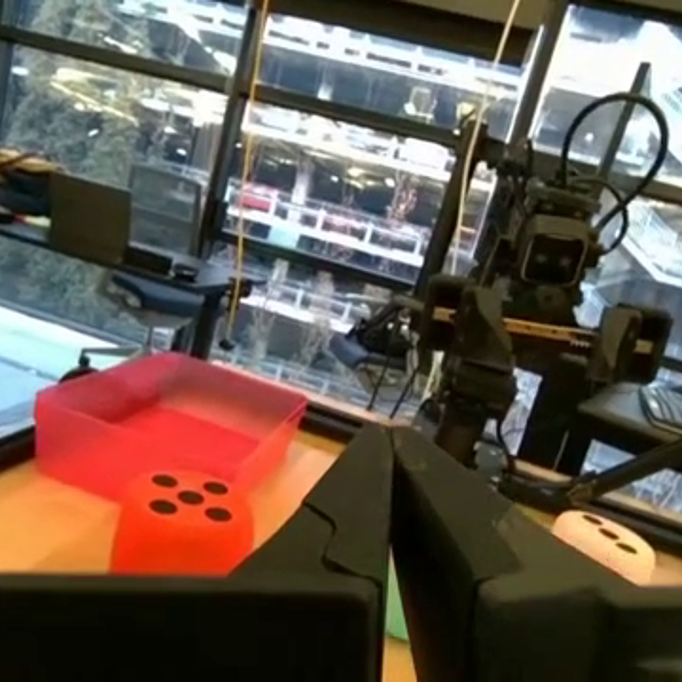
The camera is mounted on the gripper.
Q1. What planar nudge makes the fingers point straight at the pink die?
[A] left 212 millimetres / up 252 millimetres
[B] right 212 millimetres / up 252 millimetres
[C] right 212 millimetres / down 252 millimetres
[D] left 212 millimetres / down 252 millimetres
A1. C

Q2. Is the pink die beyond where the jaws end up after a 800 millimetres advance along their pointing direction?
[A] No
[B] Yes
A2. A

